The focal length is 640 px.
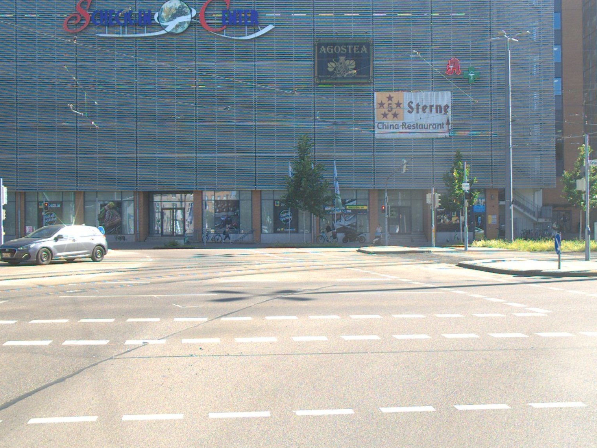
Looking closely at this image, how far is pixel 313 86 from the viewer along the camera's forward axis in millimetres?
57735

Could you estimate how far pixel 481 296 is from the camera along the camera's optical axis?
1255 centimetres

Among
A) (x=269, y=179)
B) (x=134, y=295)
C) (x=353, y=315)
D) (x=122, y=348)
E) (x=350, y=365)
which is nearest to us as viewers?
(x=350, y=365)

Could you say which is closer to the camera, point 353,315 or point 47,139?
point 353,315

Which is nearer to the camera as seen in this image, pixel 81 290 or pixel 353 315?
pixel 353 315

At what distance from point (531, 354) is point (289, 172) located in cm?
4887

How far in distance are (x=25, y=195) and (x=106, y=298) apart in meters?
51.0

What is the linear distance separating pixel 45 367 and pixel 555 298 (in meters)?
9.49

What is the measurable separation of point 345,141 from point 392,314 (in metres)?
48.4

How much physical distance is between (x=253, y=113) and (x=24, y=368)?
52.4 m

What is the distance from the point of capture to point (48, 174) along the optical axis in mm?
57874

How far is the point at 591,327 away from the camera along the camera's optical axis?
9.17 metres

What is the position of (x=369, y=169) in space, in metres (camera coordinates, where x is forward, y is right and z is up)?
(57.44, 6.41, 4.73)

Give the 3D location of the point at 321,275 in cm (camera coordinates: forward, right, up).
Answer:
(1724, 62, -133)

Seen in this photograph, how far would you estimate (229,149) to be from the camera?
57568mm

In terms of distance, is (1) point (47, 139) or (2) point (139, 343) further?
(1) point (47, 139)

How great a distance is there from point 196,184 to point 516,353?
5183cm

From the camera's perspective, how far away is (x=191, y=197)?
60352 mm

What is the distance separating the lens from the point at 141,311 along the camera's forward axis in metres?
10.6

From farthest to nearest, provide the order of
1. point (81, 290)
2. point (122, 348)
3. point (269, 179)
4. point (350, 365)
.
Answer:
point (269, 179) → point (81, 290) → point (122, 348) → point (350, 365)

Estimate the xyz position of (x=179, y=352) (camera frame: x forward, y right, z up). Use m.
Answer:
(7.39, -1.38, -1.42)

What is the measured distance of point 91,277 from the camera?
1743cm

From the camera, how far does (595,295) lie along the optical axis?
41.7 ft
